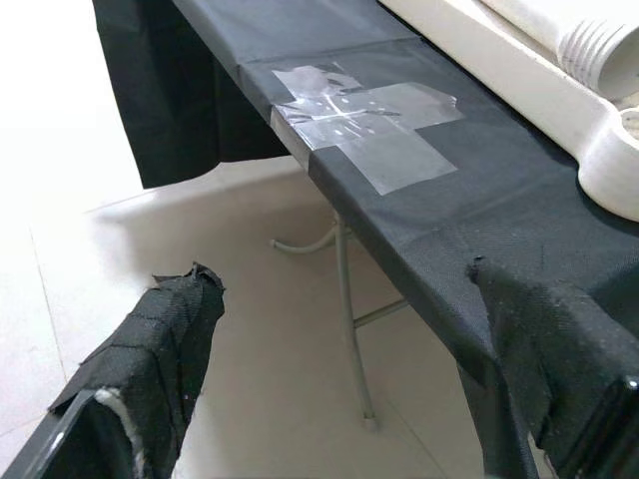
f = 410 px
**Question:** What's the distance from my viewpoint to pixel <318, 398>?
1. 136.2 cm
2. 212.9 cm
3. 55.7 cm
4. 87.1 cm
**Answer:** 4.

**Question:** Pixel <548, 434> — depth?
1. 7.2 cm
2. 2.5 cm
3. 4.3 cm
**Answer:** 1.

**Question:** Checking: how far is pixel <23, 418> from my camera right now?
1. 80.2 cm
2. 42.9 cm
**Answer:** 1.

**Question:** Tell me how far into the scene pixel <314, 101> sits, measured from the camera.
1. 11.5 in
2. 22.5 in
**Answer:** 1.

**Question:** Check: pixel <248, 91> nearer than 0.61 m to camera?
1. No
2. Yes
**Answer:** 2.

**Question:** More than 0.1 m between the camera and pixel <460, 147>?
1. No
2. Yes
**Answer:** 2.

